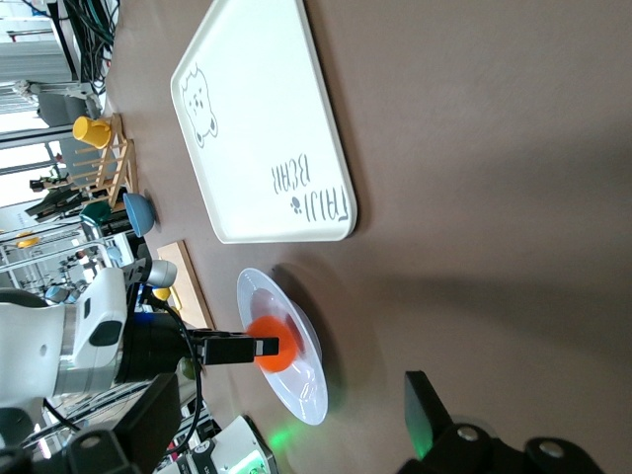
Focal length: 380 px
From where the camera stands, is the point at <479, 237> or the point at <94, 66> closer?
point at <479, 237>
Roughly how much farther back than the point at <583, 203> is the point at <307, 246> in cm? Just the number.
24.1
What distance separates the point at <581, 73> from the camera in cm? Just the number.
17.2
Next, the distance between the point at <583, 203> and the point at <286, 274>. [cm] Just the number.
35.8
